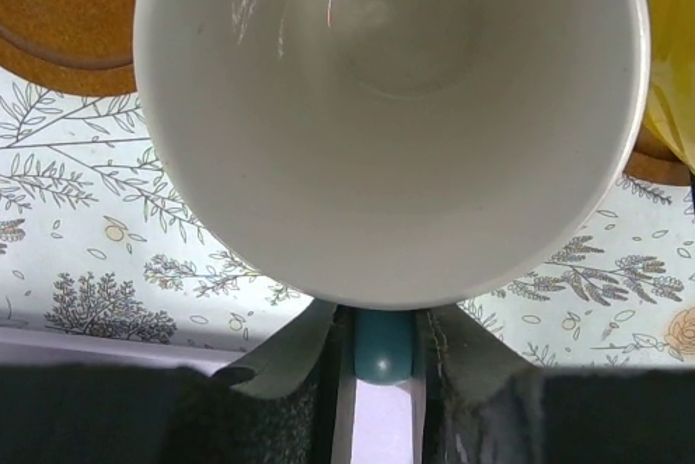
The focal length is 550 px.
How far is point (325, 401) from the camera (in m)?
0.061
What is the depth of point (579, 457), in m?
0.030
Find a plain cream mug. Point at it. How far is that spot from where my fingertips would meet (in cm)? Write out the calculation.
Where the fingertips would meet: pixel (385, 274), depth ~ 14.9 cm
Plain cream mug: pixel (390, 55), depth ~ 17.4 cm
Ahead = object depth - fingertip depth = 17.4 - 14.9 = 2.5 cm
Right of the fingertips ~ 0.2 cm
Down from the fingertips ~ -6.6 cm
Straight-line distance = sqrt(ahead**2 + right**2 + down**2) = sqrt(2.5**2 + 0.2**2 + (-6.6)**2) = 7.1 cm
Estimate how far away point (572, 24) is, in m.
0.102
